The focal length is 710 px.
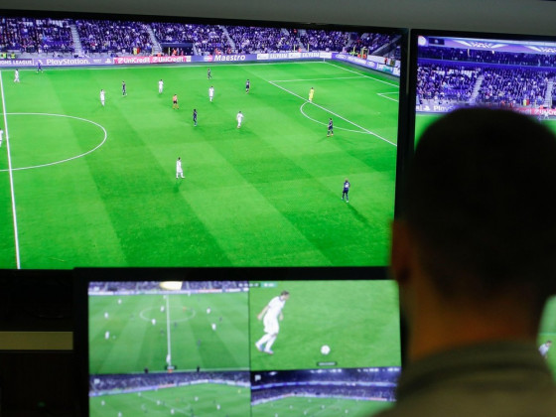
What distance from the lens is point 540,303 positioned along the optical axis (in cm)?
84

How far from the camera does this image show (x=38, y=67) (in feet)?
11.4

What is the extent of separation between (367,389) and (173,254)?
194 centimetres

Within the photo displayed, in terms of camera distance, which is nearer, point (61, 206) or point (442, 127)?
point (442, 127)

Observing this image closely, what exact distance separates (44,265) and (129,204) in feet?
1.64

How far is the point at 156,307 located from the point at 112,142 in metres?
2.01

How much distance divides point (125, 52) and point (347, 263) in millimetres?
1544

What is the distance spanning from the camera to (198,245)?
141 inches

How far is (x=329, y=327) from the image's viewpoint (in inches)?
68.6

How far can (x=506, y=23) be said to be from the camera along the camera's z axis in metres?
4.00

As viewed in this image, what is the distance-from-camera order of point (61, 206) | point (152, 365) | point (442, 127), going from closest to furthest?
point (442, 127)
point (152, 365)
point (61, 206)

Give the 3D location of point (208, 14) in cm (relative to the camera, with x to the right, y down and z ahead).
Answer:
(-36, -101, 370)

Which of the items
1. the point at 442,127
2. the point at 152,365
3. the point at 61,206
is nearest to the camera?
the point at 442,127

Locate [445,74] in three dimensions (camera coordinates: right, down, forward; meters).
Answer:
(0.84, -0.67, 3.57)

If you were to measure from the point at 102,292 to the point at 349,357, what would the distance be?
24.3 inches

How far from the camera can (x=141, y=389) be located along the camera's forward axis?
5.54 feet

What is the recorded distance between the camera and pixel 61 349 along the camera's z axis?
279 centimetres

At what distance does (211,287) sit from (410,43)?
2.24 meters

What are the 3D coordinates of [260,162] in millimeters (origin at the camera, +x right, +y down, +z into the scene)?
(-91, -242, 3730)

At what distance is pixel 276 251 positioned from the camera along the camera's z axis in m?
3.61

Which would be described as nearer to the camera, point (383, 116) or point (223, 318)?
point (223, 318)

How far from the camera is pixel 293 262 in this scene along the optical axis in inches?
143

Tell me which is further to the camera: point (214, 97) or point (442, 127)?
point (214, 97)
